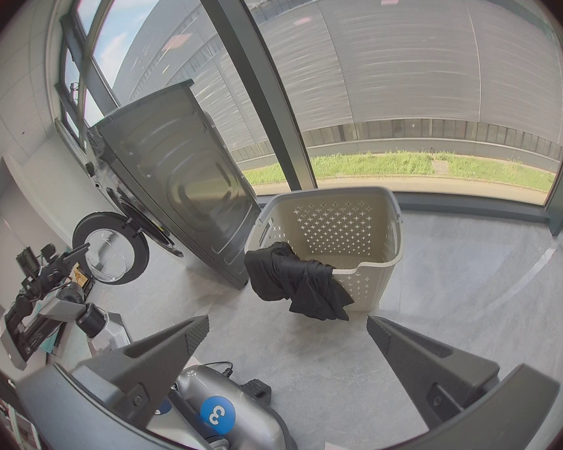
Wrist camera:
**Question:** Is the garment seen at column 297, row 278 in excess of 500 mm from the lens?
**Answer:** no

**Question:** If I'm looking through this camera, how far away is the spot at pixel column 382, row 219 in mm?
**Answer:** approx. 461 mm

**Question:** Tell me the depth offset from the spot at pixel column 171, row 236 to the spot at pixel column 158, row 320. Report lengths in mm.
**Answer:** approx. 318 mm

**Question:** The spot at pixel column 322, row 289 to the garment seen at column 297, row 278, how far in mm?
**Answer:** approx. 64 mm

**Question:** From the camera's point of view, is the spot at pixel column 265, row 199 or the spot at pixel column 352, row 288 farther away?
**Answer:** the spot at pixel column 265, row 199

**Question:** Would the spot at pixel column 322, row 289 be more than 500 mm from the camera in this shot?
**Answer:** no

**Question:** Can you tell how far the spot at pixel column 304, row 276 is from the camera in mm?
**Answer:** approx. 359 mm

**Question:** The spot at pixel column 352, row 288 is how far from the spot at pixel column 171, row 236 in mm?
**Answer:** approx. 571 mm

